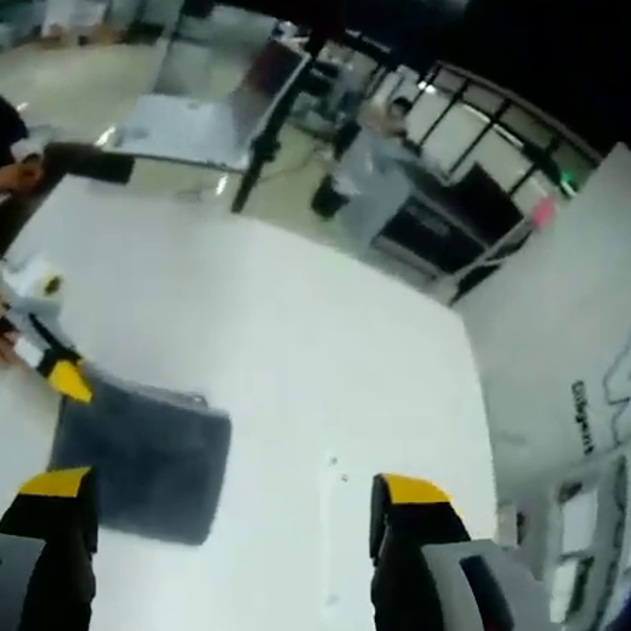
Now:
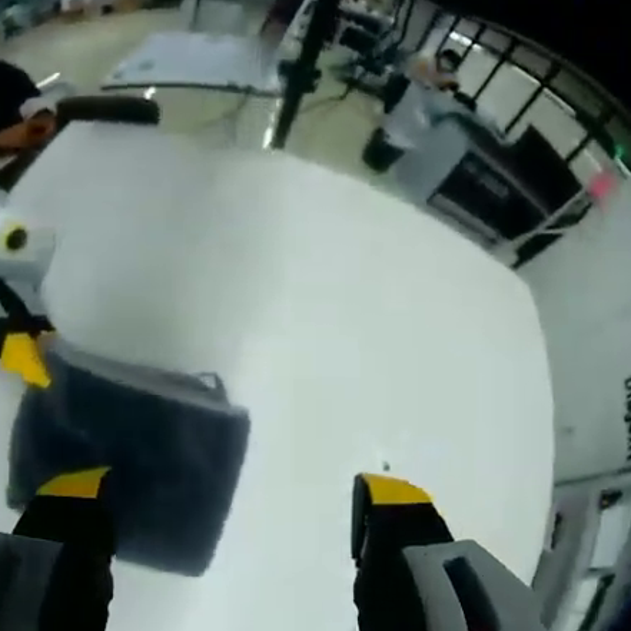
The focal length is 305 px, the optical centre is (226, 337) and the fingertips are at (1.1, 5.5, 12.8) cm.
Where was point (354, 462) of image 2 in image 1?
[318, 460]
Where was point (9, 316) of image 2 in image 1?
[52, 347]
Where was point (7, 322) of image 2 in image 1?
[54, 352]
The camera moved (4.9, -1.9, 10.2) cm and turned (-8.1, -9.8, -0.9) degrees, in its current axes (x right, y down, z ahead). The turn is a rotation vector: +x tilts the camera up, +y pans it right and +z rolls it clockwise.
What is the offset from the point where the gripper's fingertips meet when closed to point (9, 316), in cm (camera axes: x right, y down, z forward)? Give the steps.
Same point in image 1: (52, 347)
Lens distortion: too large to triangulate
Estimated depth ≈ 20.2 cm
Right of the camera ≈ -17.8 cm
Down from the camera ≈ -1.7 cm
From the fingertips = (right, down, depth) - fingertips = (-17.8, -1.7, 20.2) - (1.1, 5.5, 12.8) = (-18.9, -7.2, 7.4) cm
Would the fingertips close on that exact spot? no
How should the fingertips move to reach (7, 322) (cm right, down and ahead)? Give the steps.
Same point in image 1: (54, 352)
Lens distortion: too large to triangulate
Estimated depth ≈ 19.4 cm
Right of the camera ≈ -17.2 cm
Down from the camera ≈ -1.2 cm
From the fingertips = (right, down, depth) - fingertips = (-17.2, -1.2, 19.4) - (1.1, 5.5, 12.8) = (-18.3, -6.7, 6.6) cm
Would the fingertips close on that exact spot? no
